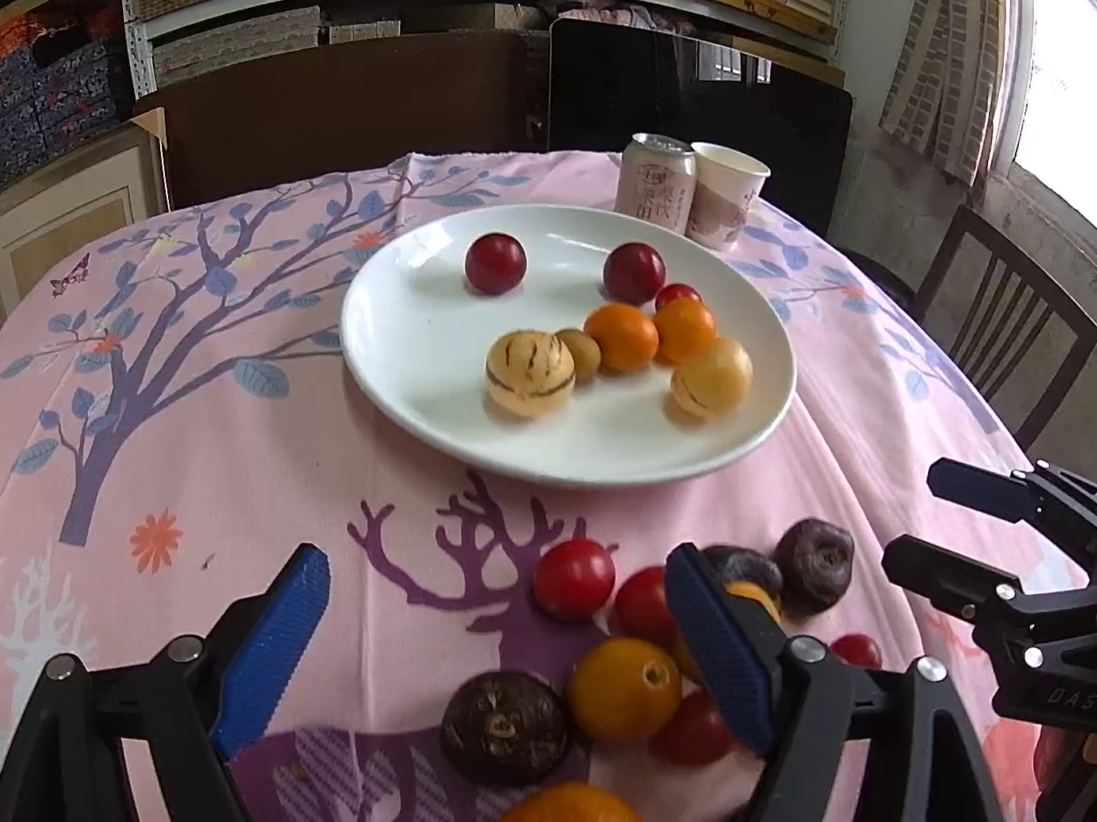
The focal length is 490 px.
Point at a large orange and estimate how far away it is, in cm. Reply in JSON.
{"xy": [623, 332], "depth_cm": 24.0}
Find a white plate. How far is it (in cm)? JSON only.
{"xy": [417, 332], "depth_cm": 27.7}
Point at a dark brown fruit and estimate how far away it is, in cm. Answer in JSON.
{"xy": [504, 724], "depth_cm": 12.9}
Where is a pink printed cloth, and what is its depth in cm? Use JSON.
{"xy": [162, 421], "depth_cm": 23.2}
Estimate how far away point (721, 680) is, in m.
0.076
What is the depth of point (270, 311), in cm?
30.4
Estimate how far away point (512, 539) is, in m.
0.198
